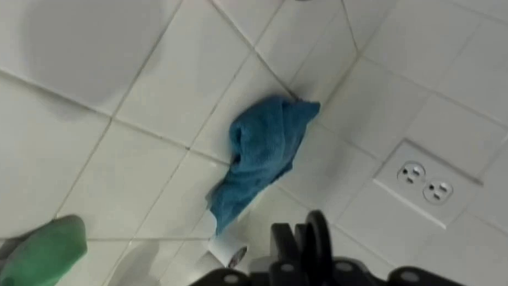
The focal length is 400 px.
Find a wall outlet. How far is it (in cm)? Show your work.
Pixel: (419, 179)
Opposite edges: (411, 206), (441, 161)
Apparent size = sqrt((441 - 411)**2 + (206 - 161)**2) = 54 px
True size ~ 7.7 cm
Distance = focal length * true size / apparent size = 400 * 7.7 / 54 = 57.0 cm
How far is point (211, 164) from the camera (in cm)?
45.2
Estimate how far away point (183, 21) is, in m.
0.29
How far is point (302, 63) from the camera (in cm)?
47.4
